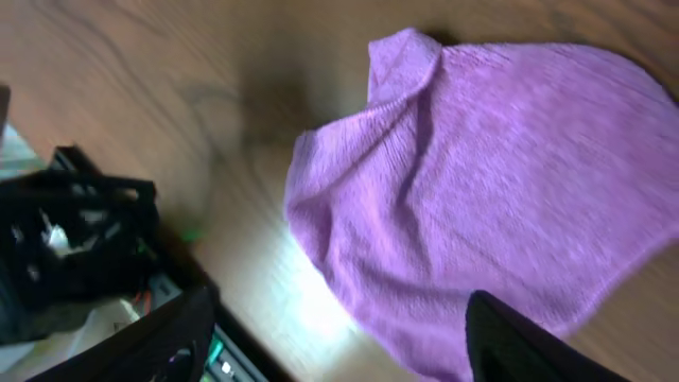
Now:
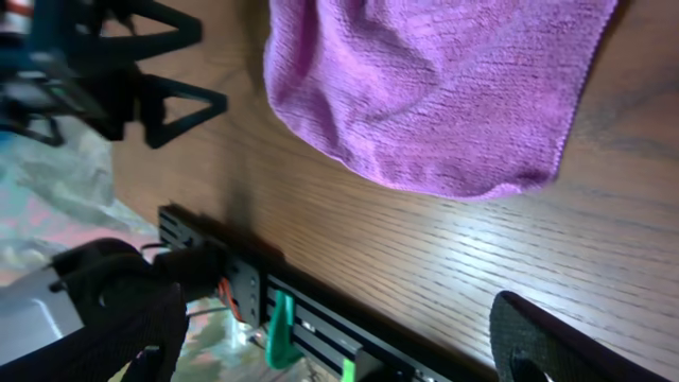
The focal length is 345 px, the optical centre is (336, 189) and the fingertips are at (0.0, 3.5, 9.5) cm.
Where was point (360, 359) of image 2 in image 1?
out of view
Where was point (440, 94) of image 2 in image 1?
[427, 295]
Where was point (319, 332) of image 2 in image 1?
[236, 376]
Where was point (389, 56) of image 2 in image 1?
[407, 244]
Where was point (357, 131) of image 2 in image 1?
[348, 269]
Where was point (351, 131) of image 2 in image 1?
[343, 265]
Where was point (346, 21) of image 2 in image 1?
[391, 205]
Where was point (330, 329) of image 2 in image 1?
[245, 376]
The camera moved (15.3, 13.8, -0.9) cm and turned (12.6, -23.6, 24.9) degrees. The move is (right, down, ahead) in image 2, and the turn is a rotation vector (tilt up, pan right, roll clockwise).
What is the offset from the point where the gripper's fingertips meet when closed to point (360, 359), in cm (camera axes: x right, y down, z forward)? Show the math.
Same point in image 1: out of view, so can't triangulate
Depth by eye ~ 26.6 cm
Right of the camera = (x - centre x) * depth / focal length = (360 - 336) * 26.6 / 345 = 1.9 cm
Down from the camera = (y - centre y) * depth / focal length = (359 - 189) * 26.6 / 345 = 13.1 cm
Offset = (right, down, depth) - fingertips = (1.9, 13.1, 26.6) - (0.0, 3.5, 9.5) = (1.9, 9.6, 17.1) cm
Between the fingers? no
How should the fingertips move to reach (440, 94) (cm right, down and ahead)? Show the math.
Same point in image 1: (427, 295)
Lens distortion: small
Corrected for the turn = (427, 295) rotated by (-12.6, 23.6, -24.9) degrees = (702, 320)
Shift in x = 702 - 440 = 262 px
Pixels from centre = 702 - 336 = 366 px
Depth = (focal length * move right - pixels from centre * move ahead) / shift = (345 * 15.3 - 366 * (-0.9)) / 262 = (5278.5 - (-329.4)) / 262 = 5607.9 / 262 = 21.4 cm
Right of the camera = (x - centre x) * depth / focal length = (440 - 336) * 21.4 / 345 = 6.5 cm
Down from the camera = (y - centre y) * depth / focal length = (94 - 189) * 21.4 / 345 = -5.9 cm
Offset = (right, down, depth) - fingertips = (6.5, -5.9, 21.4) - (0.0, 3.5, 9.5) = (6.5, -9.4, 11.9) cm
Between the fingers? no
